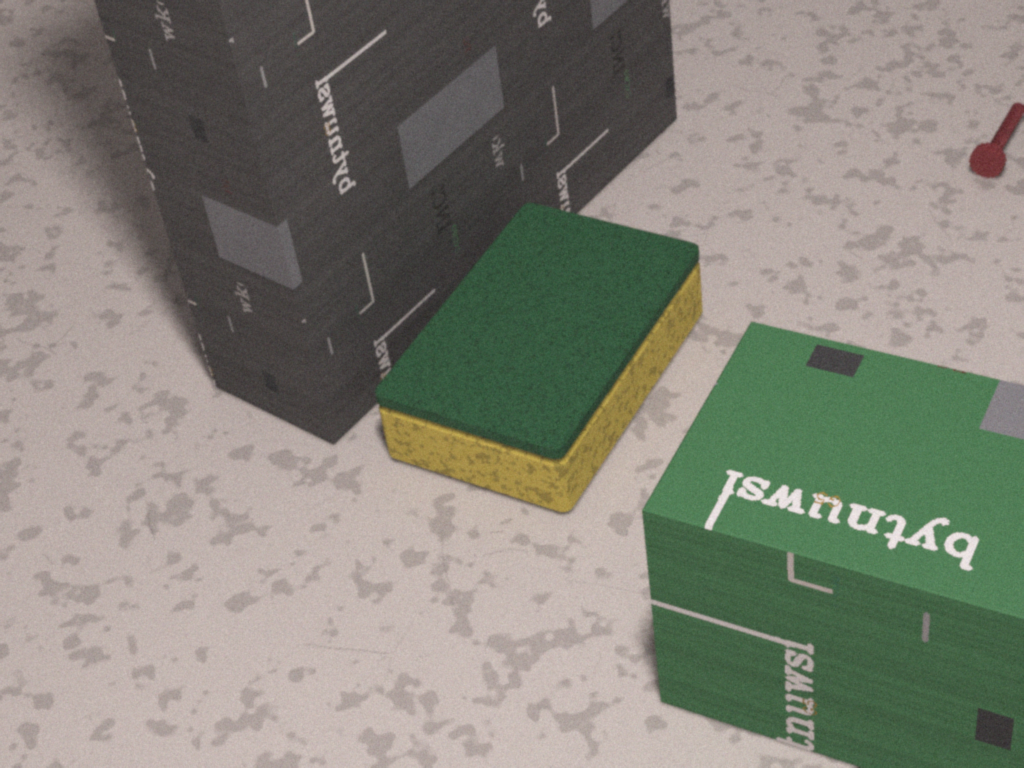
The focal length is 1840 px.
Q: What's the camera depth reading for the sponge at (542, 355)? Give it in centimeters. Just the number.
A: 55.3
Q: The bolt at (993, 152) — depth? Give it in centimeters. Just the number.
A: 62.7
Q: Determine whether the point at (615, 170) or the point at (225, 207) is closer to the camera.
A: point at (225, 207)
